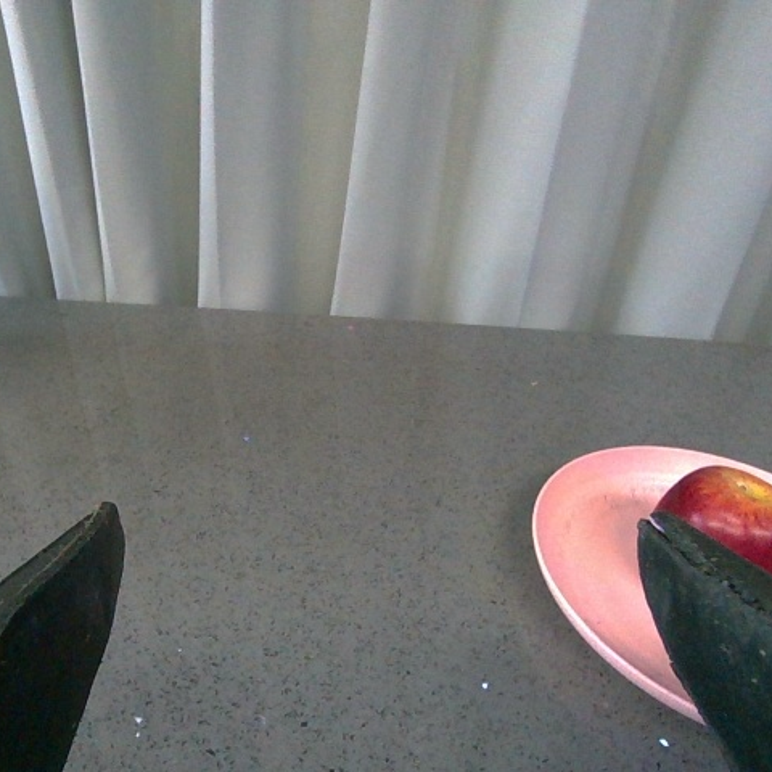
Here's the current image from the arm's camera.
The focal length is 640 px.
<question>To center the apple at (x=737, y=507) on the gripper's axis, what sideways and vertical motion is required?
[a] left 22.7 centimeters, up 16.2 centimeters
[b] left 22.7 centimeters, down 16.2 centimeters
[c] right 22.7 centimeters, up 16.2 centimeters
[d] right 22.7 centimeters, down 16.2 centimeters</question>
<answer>d</answer>
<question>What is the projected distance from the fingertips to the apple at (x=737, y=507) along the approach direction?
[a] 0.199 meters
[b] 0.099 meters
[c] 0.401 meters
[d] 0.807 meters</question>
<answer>a</answer>
